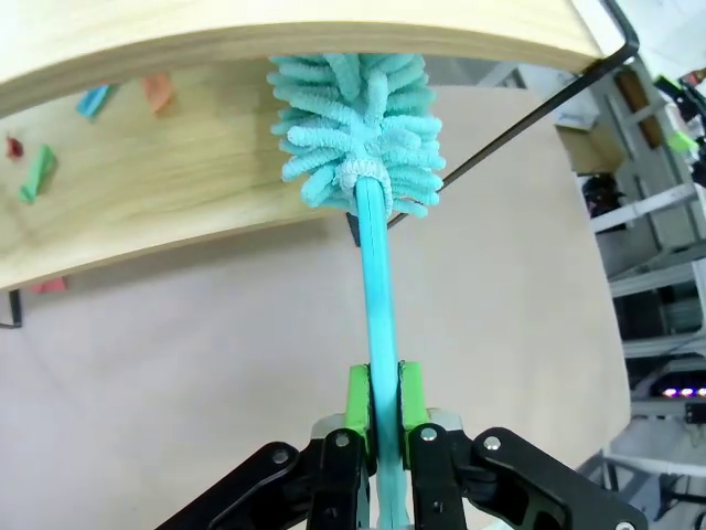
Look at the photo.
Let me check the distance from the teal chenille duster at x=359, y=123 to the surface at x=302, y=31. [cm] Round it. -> 5 centimetres
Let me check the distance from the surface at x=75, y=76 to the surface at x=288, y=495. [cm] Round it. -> 12 centimetres
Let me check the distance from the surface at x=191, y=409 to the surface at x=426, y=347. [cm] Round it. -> 27 centimetres
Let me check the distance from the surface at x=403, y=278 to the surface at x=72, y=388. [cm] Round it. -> 39 centimetres
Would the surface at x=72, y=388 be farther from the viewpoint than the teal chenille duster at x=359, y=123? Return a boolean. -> True
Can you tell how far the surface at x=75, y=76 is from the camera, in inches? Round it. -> 3 inches
